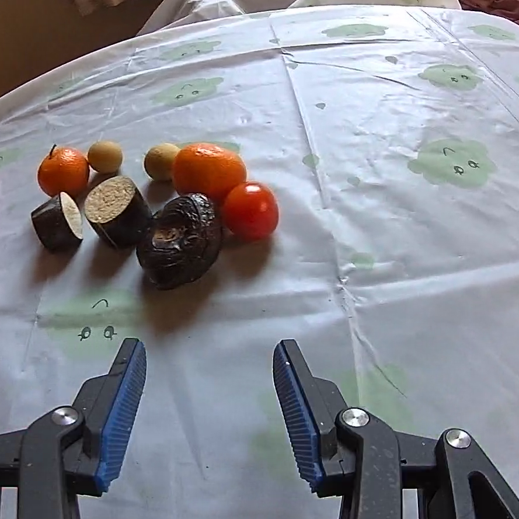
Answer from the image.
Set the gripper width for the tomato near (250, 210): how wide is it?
2.8 cm
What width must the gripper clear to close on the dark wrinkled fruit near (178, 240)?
4.3 cm
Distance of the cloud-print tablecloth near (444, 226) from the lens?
15.5 cm
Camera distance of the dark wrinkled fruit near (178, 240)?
16.3 cm
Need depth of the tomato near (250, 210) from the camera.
16.7 cm
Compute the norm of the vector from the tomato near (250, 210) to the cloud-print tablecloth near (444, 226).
10.3 cm
